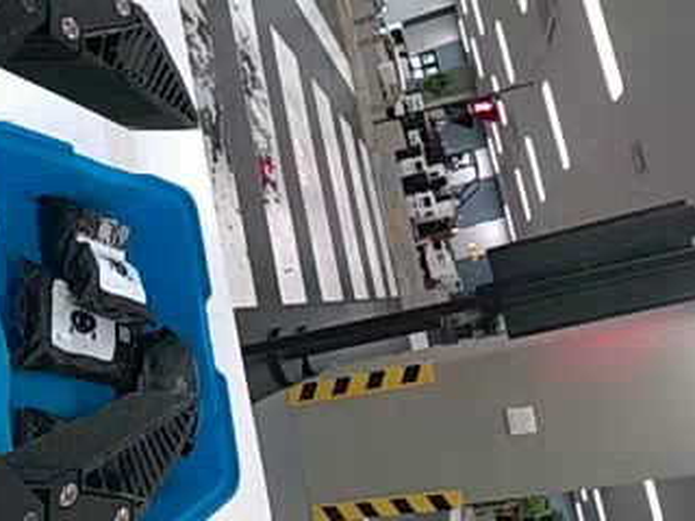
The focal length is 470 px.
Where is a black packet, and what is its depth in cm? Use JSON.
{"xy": [79, 344], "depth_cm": 37.2}
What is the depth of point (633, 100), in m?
4.016
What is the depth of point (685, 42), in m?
3.078
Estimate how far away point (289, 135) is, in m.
3.556
